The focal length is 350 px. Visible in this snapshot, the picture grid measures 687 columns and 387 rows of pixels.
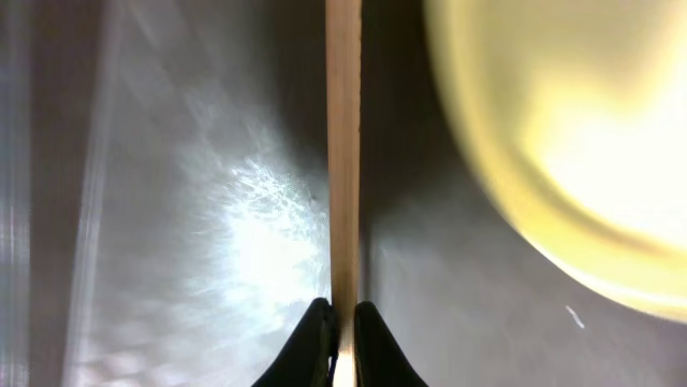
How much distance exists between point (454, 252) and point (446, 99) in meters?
0.051

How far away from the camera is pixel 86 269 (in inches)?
4.85

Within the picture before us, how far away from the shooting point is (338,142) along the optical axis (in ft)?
0.327

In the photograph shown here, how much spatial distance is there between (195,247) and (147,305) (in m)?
0.035

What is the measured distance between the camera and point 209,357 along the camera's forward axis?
140mm

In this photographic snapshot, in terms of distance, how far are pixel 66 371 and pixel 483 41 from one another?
198 mm

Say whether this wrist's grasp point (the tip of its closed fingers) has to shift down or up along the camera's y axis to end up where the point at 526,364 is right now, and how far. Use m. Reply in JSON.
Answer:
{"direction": "down", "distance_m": 0.035}

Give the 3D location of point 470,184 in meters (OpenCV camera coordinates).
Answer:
(0.038, -0.003, 0.106)

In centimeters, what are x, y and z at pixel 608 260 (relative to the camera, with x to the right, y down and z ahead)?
(8.4, 2.1, 11.1)

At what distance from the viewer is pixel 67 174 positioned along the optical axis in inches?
4.14

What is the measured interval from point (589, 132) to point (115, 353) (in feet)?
0.614

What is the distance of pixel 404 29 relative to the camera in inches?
3.52

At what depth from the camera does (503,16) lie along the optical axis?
0.280 ft

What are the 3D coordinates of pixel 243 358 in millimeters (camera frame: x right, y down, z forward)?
(-42, 66, 140)

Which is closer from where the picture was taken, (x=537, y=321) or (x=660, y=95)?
(x=660, y=95)

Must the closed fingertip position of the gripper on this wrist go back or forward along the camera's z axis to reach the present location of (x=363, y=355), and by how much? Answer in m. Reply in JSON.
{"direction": "back", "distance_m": 0.026}

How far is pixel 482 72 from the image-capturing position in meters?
0.090

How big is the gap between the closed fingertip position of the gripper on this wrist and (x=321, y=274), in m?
0.028

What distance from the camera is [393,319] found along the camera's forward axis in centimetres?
13.0

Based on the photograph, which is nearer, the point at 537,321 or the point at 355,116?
the point at 355,116

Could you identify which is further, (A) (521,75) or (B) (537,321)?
(B) (537,321)

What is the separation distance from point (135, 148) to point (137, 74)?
0.022 m

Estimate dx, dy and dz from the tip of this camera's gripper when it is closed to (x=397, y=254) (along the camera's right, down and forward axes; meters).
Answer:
(0.018, -0.013, 0.022)

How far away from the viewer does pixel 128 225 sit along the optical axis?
115 millimetres

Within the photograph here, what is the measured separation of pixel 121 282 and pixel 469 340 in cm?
13.1
